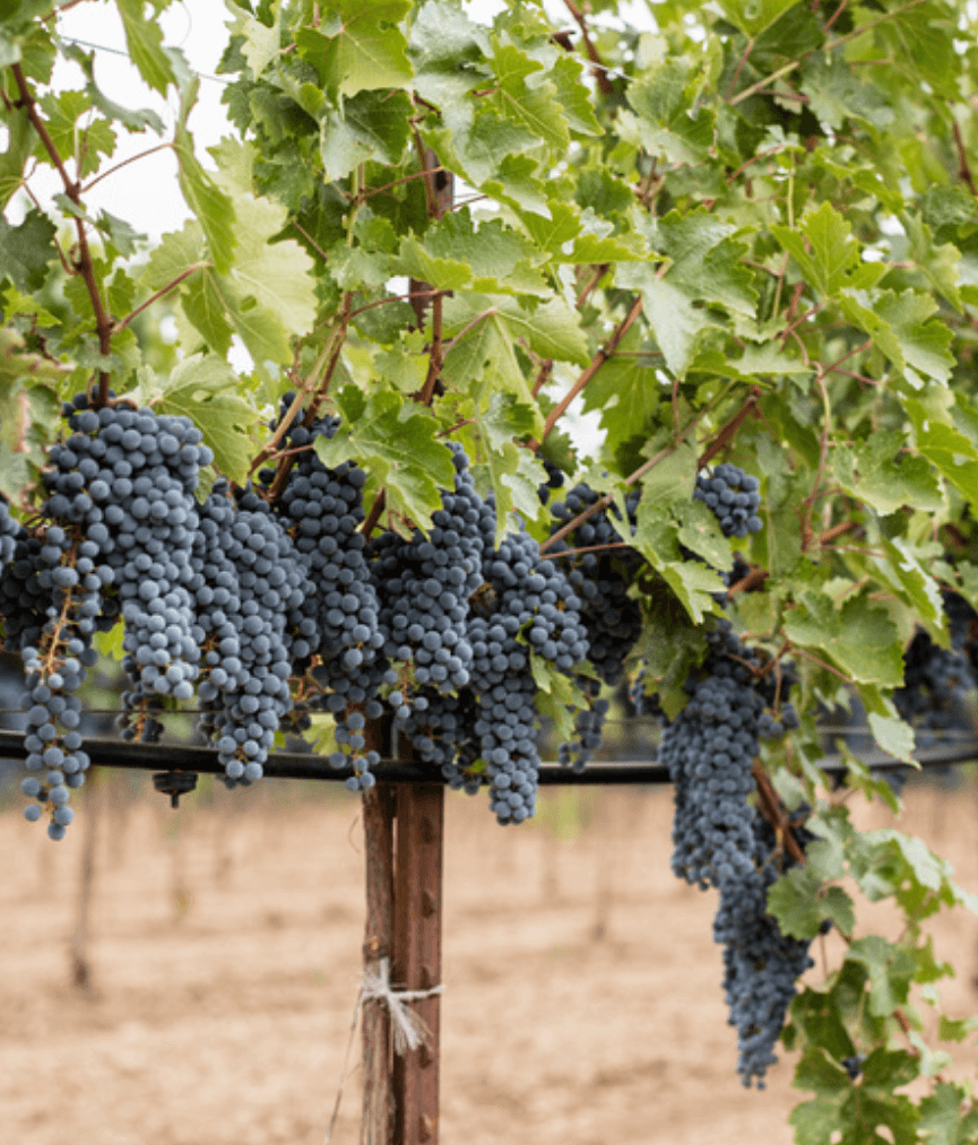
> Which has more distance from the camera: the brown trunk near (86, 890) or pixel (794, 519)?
The brown trunk near (86, 890)
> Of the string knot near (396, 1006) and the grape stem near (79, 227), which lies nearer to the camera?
The grape stem
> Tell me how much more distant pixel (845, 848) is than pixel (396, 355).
0.45 metres
